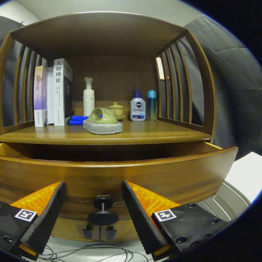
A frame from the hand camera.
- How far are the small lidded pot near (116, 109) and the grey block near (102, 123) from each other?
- Just about 0.218 m.
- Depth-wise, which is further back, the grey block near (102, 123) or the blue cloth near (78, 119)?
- That's the blue cloth.
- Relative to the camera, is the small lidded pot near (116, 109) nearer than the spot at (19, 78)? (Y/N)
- N
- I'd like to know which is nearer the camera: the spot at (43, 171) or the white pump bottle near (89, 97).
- The spot at (43, 171), by the look of it.
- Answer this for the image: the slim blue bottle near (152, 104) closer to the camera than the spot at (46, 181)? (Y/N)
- N
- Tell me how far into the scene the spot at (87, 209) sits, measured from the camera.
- Its depth is about 0.137 m.
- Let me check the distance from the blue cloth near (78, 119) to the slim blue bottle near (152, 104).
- My estimate is 0.296 m.
